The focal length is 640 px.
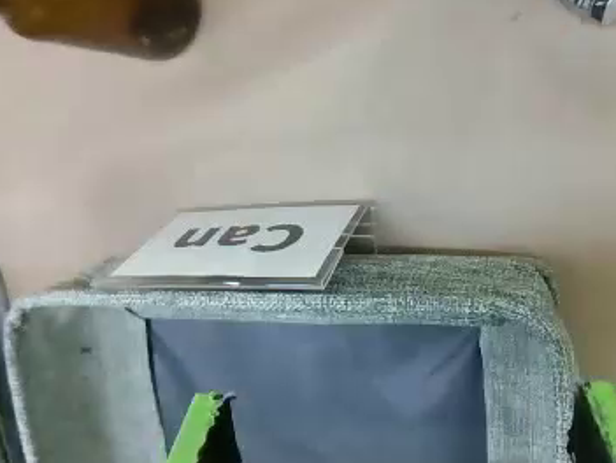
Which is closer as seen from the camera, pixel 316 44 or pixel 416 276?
pixel 416 276

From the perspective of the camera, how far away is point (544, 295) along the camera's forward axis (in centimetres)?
26.4

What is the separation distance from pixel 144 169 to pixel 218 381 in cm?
13.3

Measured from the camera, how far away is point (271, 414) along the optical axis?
35.7 centimetres

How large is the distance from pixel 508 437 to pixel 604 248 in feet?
0.355

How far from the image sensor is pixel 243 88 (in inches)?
13.51

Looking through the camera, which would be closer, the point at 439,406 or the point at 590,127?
the point at 590,127

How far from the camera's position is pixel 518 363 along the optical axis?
28.8cm

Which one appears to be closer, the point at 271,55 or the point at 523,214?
the point at 523,214

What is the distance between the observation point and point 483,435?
0.311 m

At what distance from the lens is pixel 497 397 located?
11.88 inches

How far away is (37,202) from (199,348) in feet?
0.510

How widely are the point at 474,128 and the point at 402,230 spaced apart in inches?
2.49

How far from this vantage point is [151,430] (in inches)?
15.29

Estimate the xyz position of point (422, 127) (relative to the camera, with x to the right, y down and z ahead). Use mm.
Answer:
(56, -52, 311)

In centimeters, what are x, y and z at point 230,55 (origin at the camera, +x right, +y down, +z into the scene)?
(-4.4, -9.7, 34.4)

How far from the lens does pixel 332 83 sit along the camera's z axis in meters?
0.325

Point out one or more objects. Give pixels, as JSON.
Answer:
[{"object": "Can basket", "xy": [532, 365]}]
